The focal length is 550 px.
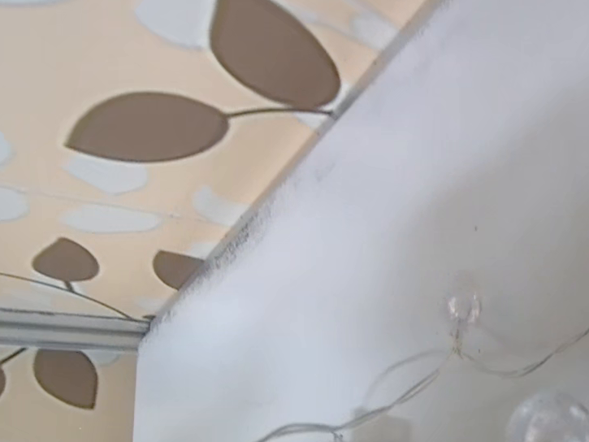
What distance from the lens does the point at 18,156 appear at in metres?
0.460

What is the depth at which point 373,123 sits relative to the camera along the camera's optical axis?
1.067 ft

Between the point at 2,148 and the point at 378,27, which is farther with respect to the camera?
the point at 2,148

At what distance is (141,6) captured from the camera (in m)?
0.346

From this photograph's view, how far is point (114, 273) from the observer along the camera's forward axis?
63.4cm

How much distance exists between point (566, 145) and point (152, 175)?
1.114 ft

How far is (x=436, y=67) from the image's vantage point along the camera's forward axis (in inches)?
10.97

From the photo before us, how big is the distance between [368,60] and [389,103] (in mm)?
56

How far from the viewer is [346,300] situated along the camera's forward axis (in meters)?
0.317

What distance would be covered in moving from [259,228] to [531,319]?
11.29 inches

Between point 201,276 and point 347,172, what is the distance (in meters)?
0.270

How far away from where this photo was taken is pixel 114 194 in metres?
0.498

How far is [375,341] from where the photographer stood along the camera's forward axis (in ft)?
0.923

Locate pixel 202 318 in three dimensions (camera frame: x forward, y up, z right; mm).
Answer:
(543, -84, -77)

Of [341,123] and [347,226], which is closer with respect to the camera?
[347,226]

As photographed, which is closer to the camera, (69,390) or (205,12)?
(205,12)

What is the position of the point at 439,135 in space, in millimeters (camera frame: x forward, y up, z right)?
(266, 40, 70)

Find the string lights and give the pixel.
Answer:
(549, 440)
